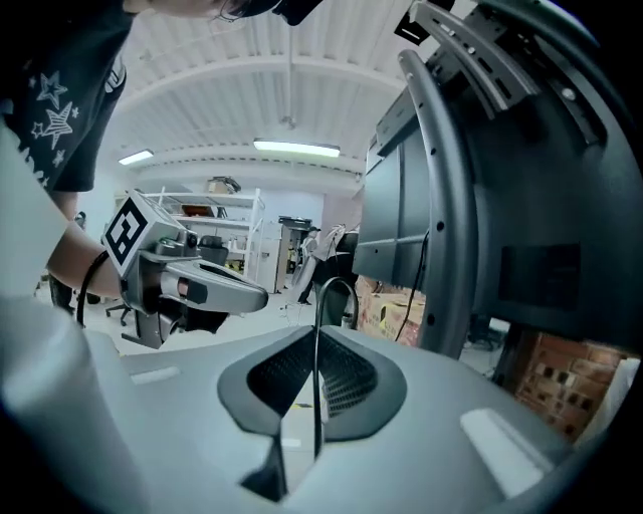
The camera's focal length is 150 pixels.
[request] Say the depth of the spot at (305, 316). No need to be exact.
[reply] roughly 2.3 metres
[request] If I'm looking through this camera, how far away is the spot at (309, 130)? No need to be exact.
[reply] roughly 1.7 metres
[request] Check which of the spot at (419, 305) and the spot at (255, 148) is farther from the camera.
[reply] the spot at (255, 148)
